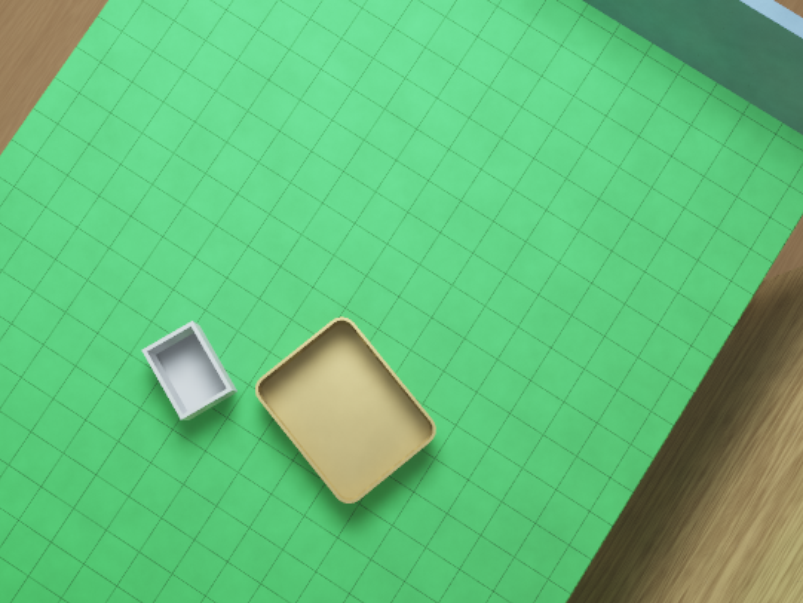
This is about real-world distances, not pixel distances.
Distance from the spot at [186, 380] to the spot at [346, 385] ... 0.199m
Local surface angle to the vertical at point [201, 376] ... 90°
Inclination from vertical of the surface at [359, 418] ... 90°
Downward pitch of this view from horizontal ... 81°
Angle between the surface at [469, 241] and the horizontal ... 0°
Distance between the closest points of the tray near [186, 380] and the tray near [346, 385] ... 0.027m
